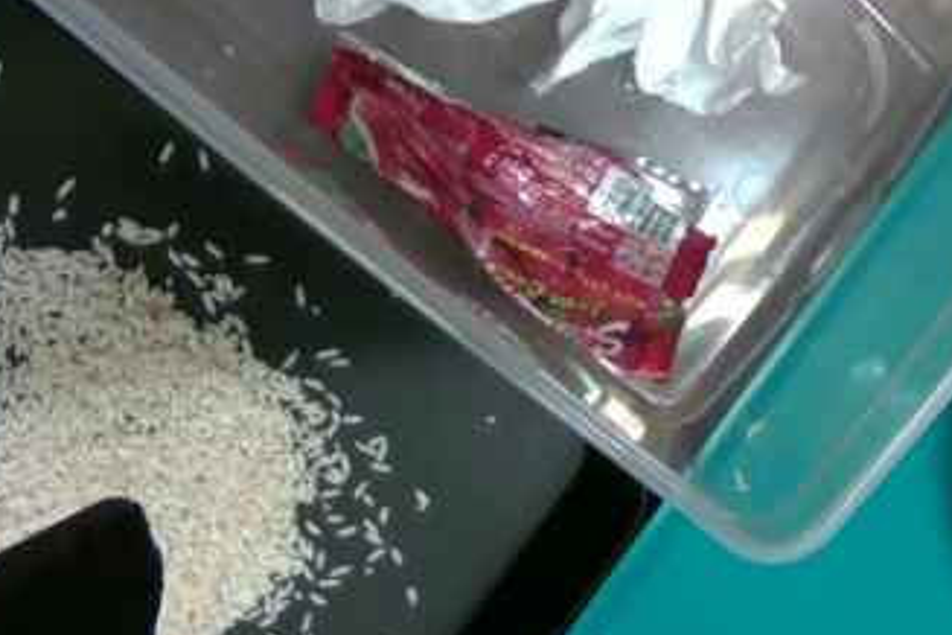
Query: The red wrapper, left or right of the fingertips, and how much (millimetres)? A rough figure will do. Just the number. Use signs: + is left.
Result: 15
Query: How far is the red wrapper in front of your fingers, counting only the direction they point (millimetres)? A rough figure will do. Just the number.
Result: 204
